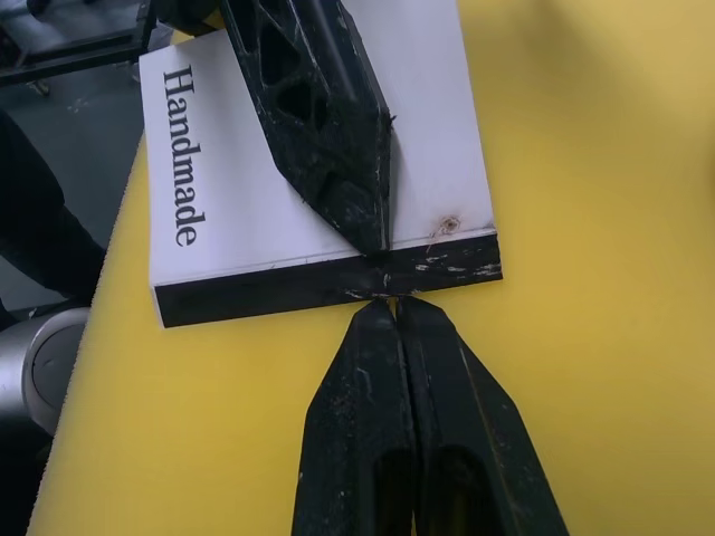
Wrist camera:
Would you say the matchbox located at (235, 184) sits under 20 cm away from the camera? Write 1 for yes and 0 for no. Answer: 1
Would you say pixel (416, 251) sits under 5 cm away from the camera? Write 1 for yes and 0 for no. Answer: 0
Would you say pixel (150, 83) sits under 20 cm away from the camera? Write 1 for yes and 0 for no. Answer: 1
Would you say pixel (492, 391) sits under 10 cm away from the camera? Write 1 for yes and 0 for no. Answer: 1
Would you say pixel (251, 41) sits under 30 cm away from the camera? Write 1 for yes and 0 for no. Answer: 1
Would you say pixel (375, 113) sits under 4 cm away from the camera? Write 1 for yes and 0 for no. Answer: 0
